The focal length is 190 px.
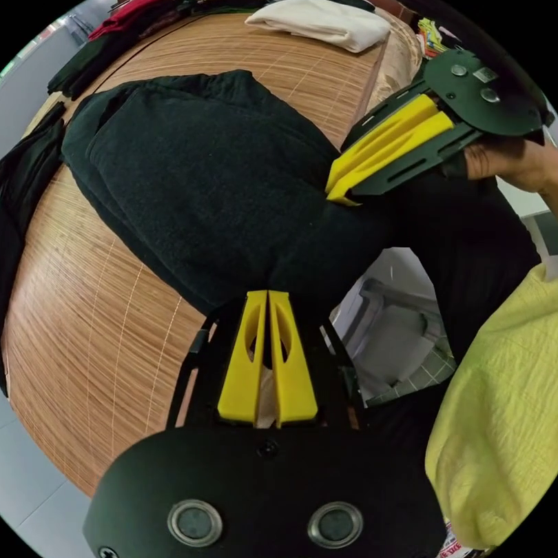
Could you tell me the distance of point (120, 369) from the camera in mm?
218

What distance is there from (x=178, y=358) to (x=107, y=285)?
162 mm

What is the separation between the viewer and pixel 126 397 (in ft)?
0.707

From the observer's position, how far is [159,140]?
0.587 feet

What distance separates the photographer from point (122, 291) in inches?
8.85

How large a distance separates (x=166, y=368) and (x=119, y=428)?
0.209m

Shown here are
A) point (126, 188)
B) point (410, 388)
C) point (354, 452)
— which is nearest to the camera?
point (354, 452)

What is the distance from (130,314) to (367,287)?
0.857m

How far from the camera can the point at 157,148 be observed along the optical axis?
0.179 m

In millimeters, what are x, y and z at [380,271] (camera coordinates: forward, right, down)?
(828, 467, -41)

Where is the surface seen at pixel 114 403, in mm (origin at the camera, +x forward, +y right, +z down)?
(214, -287, 211)

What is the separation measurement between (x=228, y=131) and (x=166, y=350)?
0.908 ft

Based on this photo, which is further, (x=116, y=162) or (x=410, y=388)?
(x=410, y=388)

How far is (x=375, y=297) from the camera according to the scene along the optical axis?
739mm

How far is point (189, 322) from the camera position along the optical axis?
22.4 centimetres

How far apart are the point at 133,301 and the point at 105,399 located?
8.45 inches

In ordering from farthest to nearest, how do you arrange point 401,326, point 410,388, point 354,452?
point 401,326, point 410,388, point 354,452

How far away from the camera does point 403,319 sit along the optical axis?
0.844m

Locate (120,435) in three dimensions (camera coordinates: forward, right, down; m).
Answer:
(0.209, -0.302, 0.294)

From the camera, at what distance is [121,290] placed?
8.85 inches

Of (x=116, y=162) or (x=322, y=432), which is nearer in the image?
(x=322, y=432)

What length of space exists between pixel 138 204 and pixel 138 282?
0.108 metres

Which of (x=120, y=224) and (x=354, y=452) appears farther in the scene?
(x=120, y=224)
